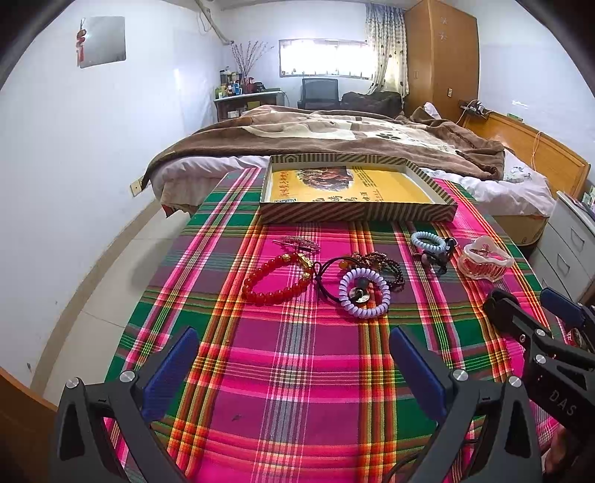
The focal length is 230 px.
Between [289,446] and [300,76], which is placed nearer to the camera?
[289,446]

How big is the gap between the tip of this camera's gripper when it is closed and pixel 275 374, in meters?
0.071

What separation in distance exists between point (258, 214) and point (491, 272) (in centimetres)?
35.3

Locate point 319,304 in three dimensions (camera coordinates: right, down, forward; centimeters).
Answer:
(2.5, 4.4, 22.1)

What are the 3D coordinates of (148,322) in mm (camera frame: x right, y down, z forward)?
(-158, 67, 203)

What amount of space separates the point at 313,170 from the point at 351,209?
213mm

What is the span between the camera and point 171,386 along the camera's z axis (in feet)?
0.238

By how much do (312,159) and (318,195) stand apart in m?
0.152

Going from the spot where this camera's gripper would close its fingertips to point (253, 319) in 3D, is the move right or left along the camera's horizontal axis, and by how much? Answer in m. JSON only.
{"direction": "left", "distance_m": 0.039}

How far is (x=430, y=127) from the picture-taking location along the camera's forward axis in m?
1.300

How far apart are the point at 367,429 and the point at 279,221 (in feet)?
0.909

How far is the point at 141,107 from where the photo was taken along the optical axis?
3.422 ft

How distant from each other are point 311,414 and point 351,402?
32 mm

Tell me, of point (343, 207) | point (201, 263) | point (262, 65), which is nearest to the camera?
point (201, 263)

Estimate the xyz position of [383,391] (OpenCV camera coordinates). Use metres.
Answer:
(0.071, 0.106, 0.151)

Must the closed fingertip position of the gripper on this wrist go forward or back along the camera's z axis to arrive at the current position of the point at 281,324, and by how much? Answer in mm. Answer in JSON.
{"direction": "forward", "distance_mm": 75}

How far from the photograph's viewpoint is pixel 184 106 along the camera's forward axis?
5.000ft

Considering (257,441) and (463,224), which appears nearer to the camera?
(257,441)

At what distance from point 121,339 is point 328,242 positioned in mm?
278

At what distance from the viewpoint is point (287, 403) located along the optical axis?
0.150 metres

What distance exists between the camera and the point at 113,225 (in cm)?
105.1

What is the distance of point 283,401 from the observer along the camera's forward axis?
15.1 centimetres

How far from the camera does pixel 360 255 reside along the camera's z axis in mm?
260

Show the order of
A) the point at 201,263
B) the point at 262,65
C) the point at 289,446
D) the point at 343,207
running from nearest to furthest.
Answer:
the point at 289,446 < the point at 201,263 < the point at 343,207 < the point at 262,65

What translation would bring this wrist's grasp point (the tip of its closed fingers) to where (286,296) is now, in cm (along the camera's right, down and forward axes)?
(-0.8, 0.2, 9.7)

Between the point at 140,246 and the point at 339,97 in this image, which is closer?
the point at 140,246

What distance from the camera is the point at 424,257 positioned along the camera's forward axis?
9.95 inches
